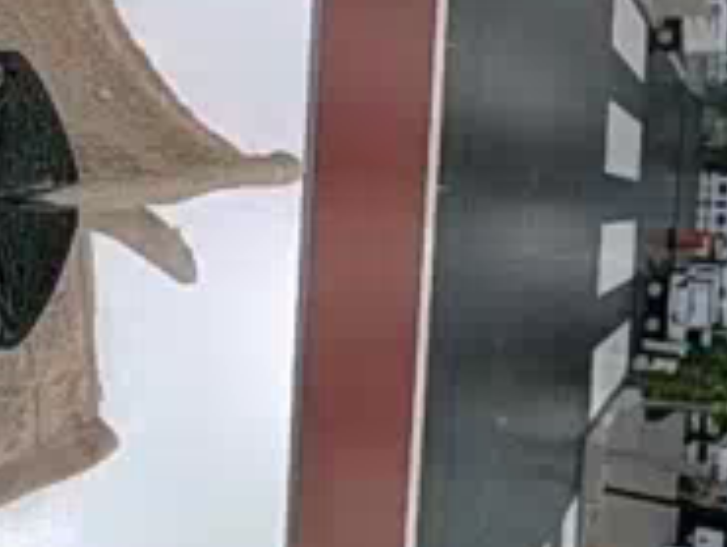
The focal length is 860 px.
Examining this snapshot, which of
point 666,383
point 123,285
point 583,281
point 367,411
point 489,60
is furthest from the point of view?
point 666,383

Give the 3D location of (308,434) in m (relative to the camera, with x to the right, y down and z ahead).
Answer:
(-0.161, 0.462, 2.532)

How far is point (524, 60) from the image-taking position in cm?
417.2

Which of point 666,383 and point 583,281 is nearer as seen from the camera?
point 583,281

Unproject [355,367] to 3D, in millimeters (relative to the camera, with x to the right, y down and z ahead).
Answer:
(-26, 293, 2748)

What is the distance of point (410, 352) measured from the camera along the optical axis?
312.9cm

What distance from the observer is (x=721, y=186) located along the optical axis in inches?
556.79

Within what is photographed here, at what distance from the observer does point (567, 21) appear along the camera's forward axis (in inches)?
194.55

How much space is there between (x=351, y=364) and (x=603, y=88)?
4178mm

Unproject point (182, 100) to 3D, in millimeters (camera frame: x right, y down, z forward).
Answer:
(-83, -80, 388)

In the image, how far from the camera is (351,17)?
8.104 feet

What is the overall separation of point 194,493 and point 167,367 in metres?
0.07

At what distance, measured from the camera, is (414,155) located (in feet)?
9.87

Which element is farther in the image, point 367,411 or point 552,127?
point 552,127

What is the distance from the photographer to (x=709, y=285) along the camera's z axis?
9.07 meters

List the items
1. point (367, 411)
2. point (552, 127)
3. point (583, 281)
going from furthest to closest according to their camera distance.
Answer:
point (583, 281), point (552, 127), point (367, 411)

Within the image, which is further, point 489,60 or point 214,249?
point 489,60

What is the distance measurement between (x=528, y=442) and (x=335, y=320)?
2.52 meters

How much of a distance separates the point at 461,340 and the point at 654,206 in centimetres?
633.1

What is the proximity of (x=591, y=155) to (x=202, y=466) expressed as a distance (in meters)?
5.78

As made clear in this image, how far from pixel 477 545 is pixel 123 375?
12.791 feet

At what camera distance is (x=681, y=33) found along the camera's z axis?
8.30m

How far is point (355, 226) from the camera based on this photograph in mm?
2647
